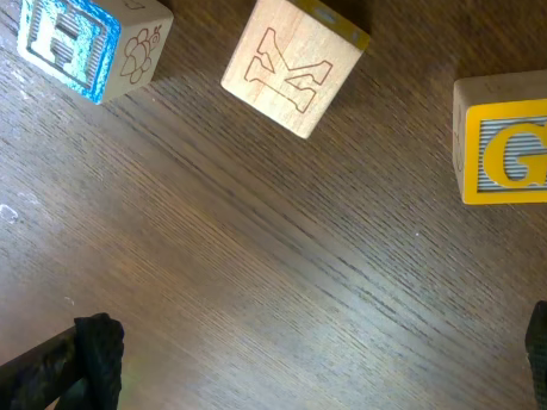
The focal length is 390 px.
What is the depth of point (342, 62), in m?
0.10
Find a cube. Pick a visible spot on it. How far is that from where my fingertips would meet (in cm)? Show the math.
Where the fingertips would meet: pixel (309, 333), depth ≈ 9.5 cm
Cube: pixel (522, 112), depth ≈ 10.1 cm
Ahead = object depth − fingertip depth = 10.1 − 9.5 = 0.6 cm
Right of the fingertips ≈ 5.6 cm
Down from the fingertips ≈ -5.6 cm
Distance = √(ahead² + right² + down²) = √(0.6² + 5.6² + (-5.6)²) = 7.9 cm
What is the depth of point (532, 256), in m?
0.15
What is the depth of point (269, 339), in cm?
20.8
